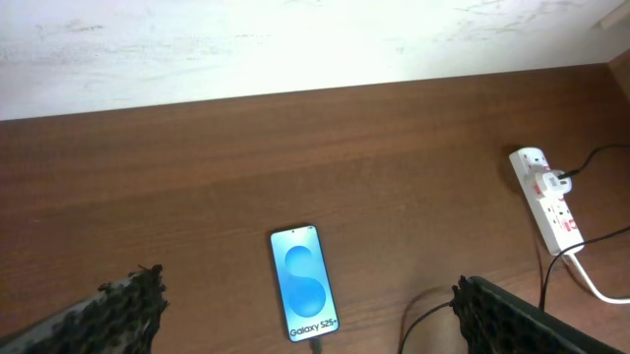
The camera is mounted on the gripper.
Where's the phone at column 296, row 249 relative to the claw, left or right?
Left
Robot self-check: advance 0.5 m in gripper direction; still short of the phone at column 296, row 249?
No
